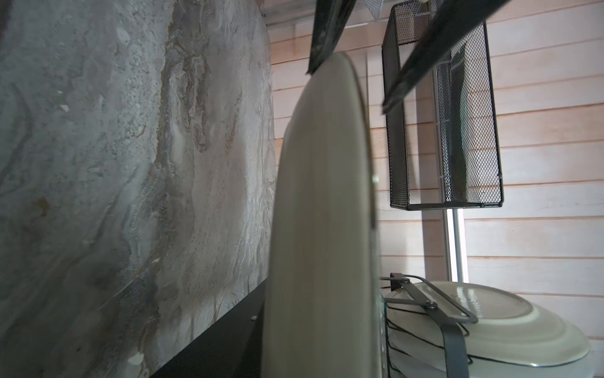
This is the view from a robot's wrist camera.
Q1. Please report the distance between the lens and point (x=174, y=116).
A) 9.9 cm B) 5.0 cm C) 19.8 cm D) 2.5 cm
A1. C

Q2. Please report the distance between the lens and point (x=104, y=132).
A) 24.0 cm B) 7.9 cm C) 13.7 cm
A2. C

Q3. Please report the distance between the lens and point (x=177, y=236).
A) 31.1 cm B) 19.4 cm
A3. B

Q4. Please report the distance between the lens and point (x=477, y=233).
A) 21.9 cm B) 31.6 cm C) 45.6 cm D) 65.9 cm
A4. C

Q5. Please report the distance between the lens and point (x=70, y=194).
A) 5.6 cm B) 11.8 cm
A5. B

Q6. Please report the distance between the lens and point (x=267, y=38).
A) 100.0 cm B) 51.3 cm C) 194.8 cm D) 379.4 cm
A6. B

